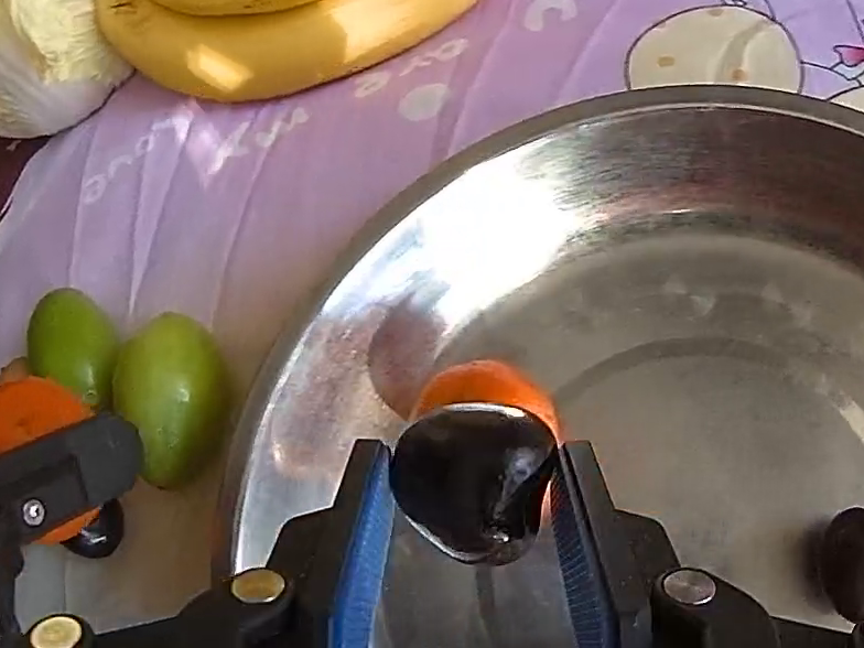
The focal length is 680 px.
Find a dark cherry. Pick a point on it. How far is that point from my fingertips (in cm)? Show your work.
Where the fingertips would meet: pixel (470, 467), depth ≈ 12.9 cm
Dark cherry: pixel (473, 471), depth ≈ 10.8 cm
Forward = object depth - fingertip depth = 10.8 - 12.9 = -2.1 cm
Right of the fingertips ≈ 0.0 cm
Down from the fingertips ≈ -0.5 cm
Total distance = √(forward² + right² + down²) = √((-2.1)² + 0.0² + (-0.5)²) = 2.2 cm
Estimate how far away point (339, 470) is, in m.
0.175
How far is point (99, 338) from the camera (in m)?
0.208
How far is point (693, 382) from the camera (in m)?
0.171
